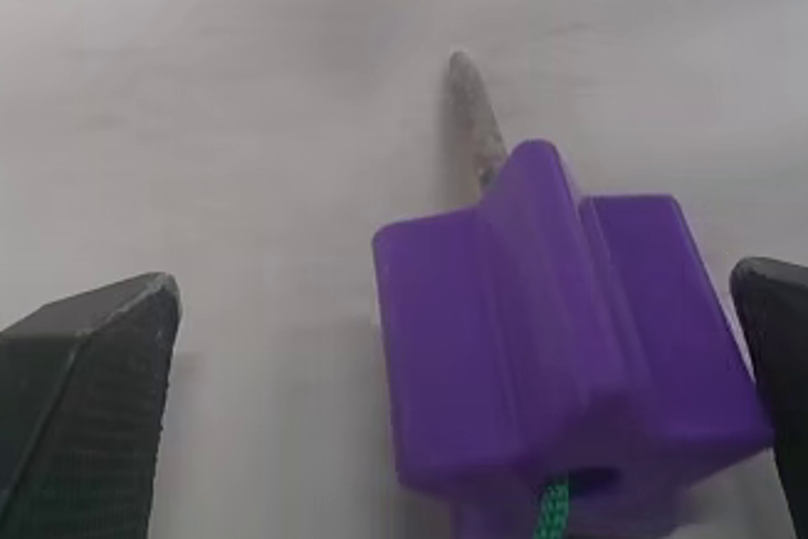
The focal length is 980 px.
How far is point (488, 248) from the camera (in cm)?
9.5
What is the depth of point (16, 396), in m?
0.07
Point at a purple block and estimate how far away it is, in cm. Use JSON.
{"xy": [554, 325], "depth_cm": 8.0}
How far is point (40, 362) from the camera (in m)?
0.07
